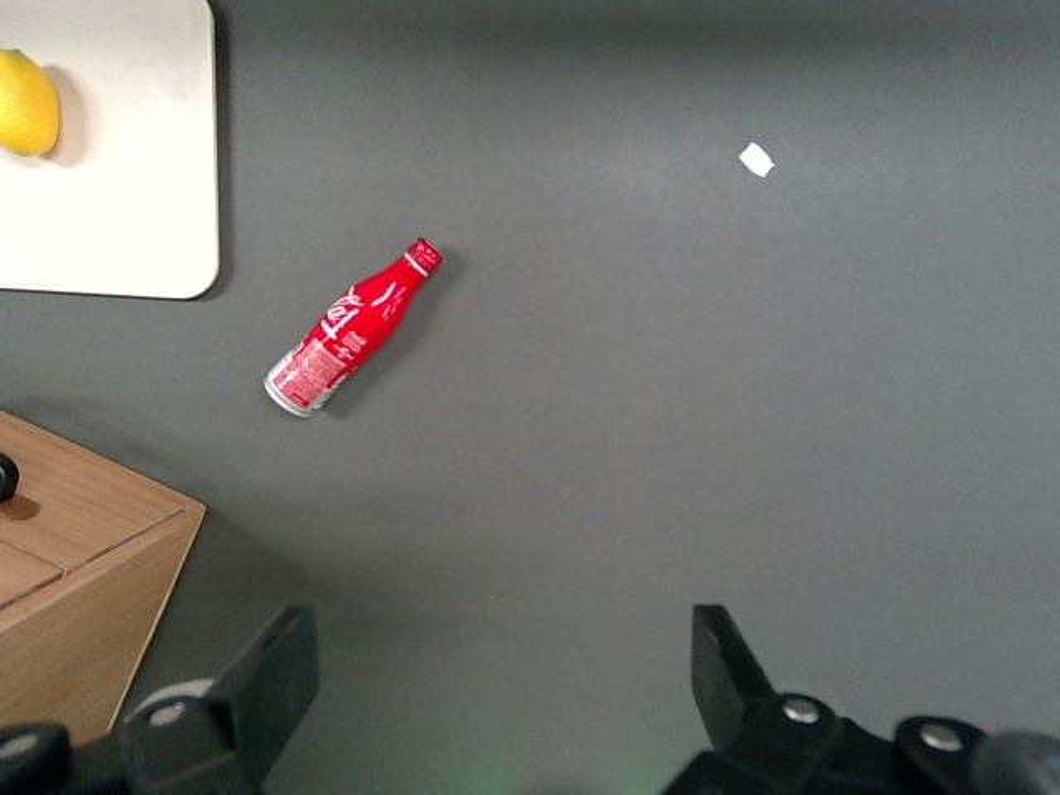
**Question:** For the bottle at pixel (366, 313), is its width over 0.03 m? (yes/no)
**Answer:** Yes.

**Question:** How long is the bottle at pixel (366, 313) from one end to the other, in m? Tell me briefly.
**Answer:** My estimate is 0.189 m.

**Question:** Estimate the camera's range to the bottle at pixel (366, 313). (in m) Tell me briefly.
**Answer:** Roughly 0.536 m from the viewpoint.

